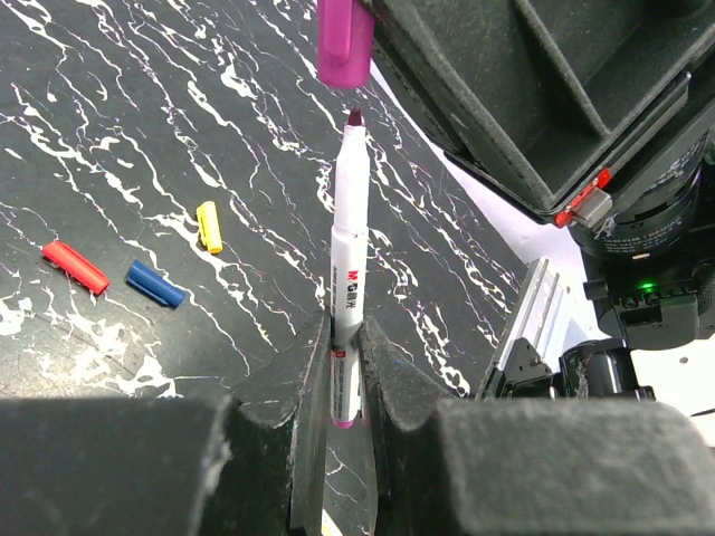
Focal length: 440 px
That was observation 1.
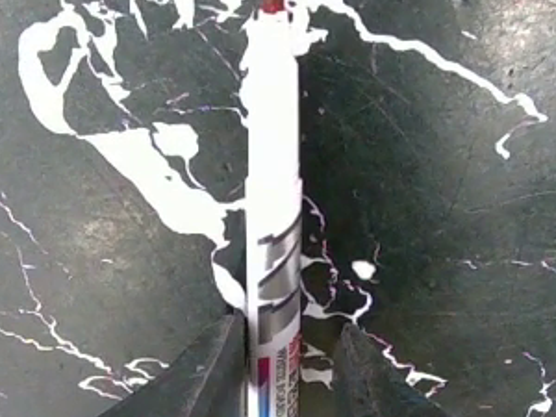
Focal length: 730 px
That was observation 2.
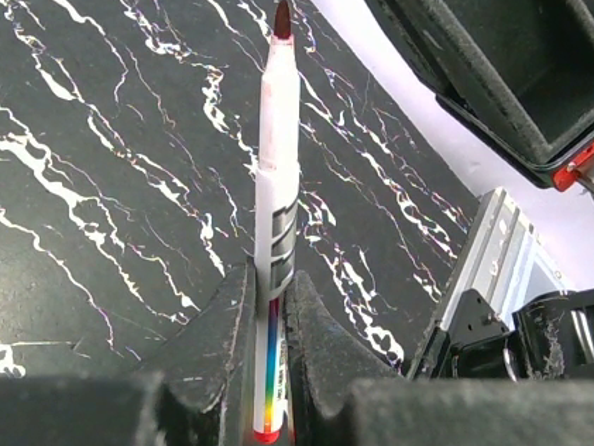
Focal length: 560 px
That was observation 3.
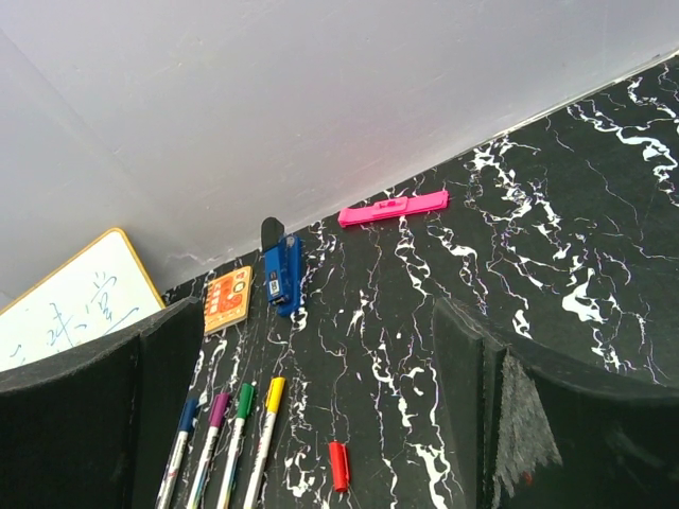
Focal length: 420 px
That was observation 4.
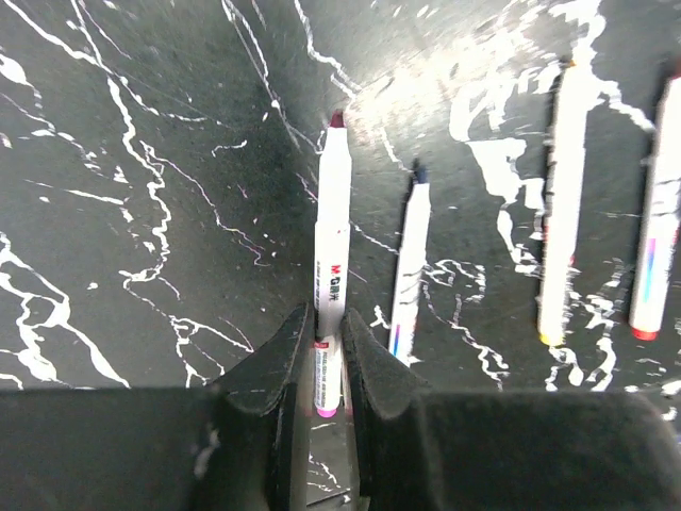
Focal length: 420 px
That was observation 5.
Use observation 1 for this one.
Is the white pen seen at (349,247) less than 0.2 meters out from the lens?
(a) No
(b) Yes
(b)

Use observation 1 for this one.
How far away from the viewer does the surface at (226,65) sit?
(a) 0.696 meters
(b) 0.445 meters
(b)

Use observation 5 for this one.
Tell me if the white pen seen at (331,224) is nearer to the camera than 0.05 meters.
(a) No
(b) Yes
(a)

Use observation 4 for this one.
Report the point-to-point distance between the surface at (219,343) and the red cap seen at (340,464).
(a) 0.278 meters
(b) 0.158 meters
(a)

